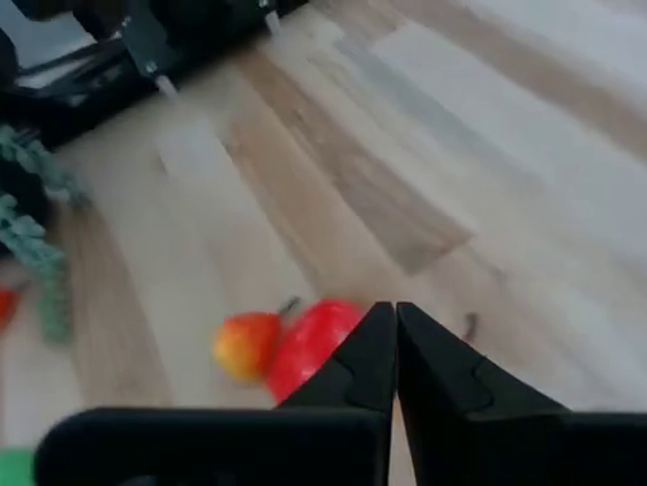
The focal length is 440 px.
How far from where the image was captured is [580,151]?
0.224m

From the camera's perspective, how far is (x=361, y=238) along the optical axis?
239mm

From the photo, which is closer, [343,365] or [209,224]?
[343,365]

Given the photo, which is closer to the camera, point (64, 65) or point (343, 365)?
point (343, 365)

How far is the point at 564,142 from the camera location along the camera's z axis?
0.231 m

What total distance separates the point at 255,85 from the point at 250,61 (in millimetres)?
37

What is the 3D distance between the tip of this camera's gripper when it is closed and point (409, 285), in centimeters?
11.0

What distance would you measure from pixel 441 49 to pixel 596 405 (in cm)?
24.8

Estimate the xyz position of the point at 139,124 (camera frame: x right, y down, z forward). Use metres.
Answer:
(-0.151, -0.097, 0.370)

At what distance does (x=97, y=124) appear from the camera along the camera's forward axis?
15.32 inches

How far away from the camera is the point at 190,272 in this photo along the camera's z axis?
0.866 feet

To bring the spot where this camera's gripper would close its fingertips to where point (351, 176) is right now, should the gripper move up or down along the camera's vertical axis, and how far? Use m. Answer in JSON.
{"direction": "up", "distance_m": 0.059}

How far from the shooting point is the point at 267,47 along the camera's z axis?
1.233 feet

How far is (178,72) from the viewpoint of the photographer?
37.9 cm

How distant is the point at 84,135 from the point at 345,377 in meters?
0.397

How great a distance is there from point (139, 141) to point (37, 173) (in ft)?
0.247

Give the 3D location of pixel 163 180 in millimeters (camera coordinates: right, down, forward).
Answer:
(-113, -45, 319)

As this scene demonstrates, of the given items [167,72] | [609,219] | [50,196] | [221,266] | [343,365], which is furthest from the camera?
[167,72]

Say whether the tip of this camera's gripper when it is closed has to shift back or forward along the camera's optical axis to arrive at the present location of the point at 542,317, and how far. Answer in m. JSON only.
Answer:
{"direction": "forward", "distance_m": 0.078}

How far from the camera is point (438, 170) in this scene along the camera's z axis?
24.7 cm

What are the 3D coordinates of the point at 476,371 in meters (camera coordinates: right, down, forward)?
(0.024, 0.020, 0.067)

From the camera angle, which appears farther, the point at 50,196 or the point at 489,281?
the point at 50,196

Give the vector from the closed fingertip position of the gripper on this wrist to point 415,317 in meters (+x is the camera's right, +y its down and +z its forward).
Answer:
(0.002, -0.003, -0.015)

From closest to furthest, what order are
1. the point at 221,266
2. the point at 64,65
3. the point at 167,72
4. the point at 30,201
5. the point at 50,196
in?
the point at 221,266
the point at 30,201
the point at 50,196
the point at 167,72
the point at 64,65

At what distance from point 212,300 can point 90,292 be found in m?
0.089

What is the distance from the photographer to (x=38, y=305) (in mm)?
287

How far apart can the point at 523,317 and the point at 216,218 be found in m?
0.189
